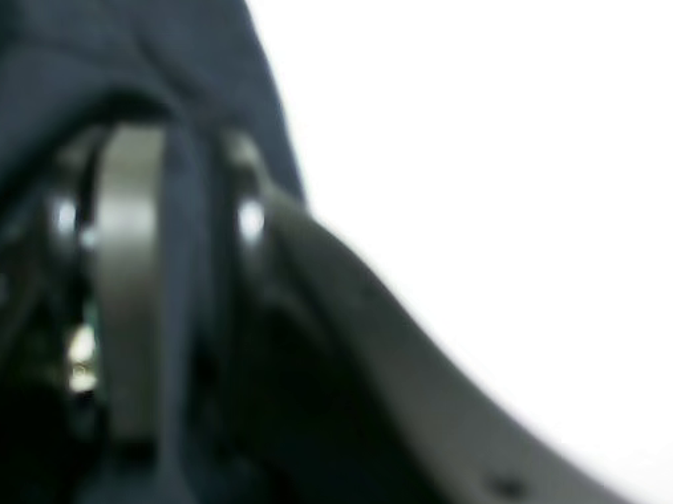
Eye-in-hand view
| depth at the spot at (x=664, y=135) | 0.166 meters |
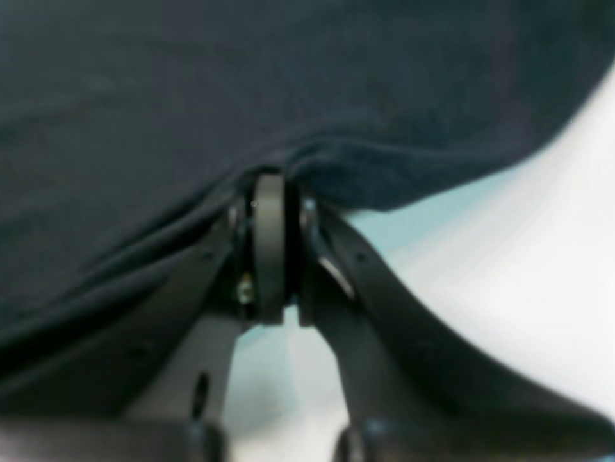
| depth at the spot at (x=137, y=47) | 0.216 meters |
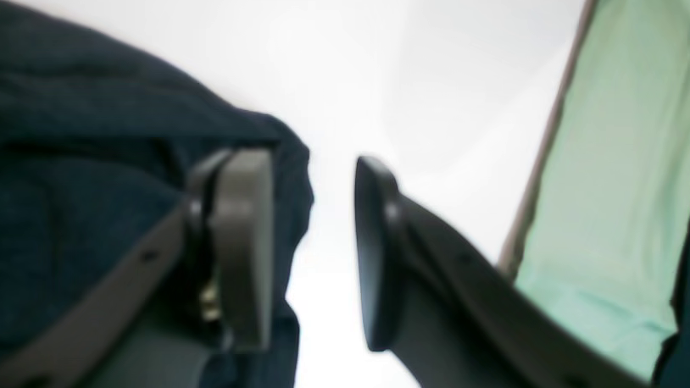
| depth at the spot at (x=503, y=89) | 0.297 meters |
